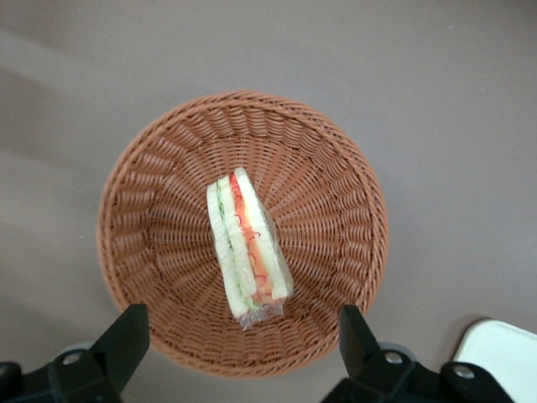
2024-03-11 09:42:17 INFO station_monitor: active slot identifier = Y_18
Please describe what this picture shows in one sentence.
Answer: A sandwich in clear wrapping lies in a round woven basket on a plain grey surface, with two black gripper fingers visible at the bottom edge.
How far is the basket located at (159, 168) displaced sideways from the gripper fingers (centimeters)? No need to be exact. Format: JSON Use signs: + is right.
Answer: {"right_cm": -11}
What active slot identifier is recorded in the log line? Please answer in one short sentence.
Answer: The recorded active slot identifier is Y_18.
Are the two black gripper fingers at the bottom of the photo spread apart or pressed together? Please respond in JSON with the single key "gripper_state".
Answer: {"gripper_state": "spread apart"}
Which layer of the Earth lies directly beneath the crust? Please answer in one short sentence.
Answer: The mantle lies directly beneath the Earth's crust.
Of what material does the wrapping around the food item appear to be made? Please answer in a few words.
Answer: Clear plastic film
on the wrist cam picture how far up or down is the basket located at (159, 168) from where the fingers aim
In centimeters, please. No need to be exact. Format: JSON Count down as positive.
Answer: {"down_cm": -6}
